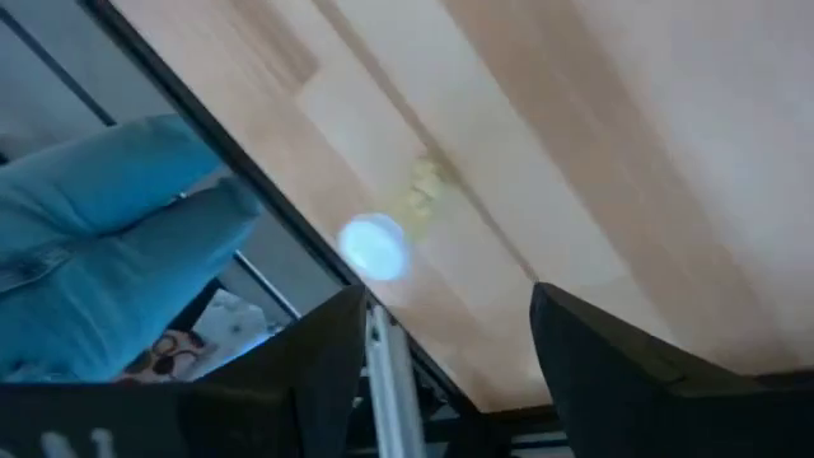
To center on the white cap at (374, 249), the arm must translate left.
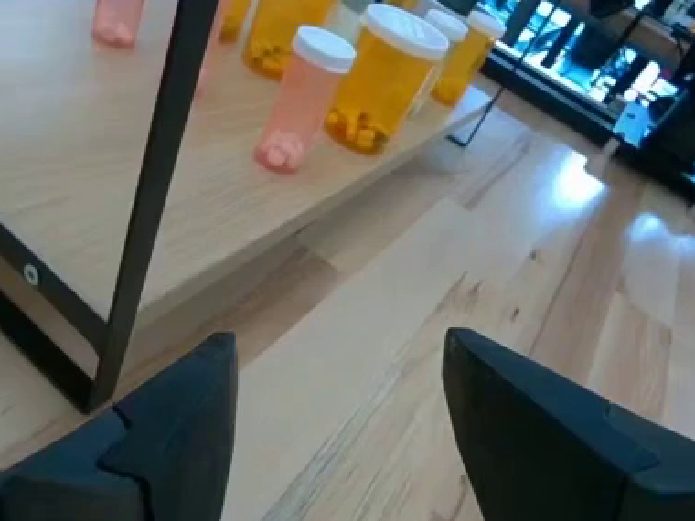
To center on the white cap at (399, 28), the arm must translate right.
